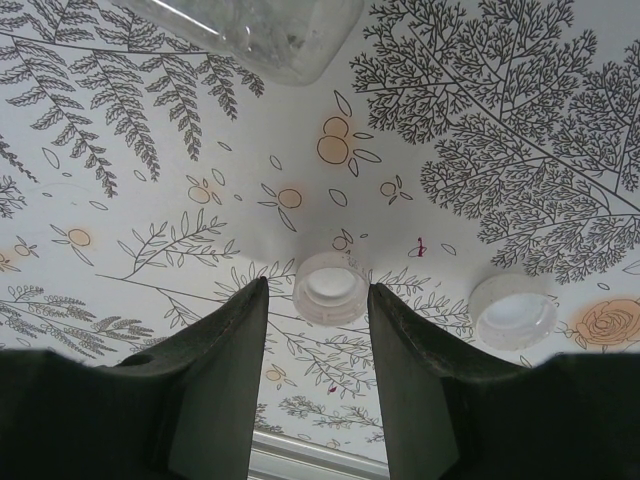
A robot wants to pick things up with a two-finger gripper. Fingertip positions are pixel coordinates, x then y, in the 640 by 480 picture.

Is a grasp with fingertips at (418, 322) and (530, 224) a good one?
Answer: No

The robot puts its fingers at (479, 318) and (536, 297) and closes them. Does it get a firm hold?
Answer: No

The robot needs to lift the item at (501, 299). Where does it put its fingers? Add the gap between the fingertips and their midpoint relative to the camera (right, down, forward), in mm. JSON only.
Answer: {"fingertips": [[448, 332], [572, 280]], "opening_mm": 53, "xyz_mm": [76, 29, 161]}

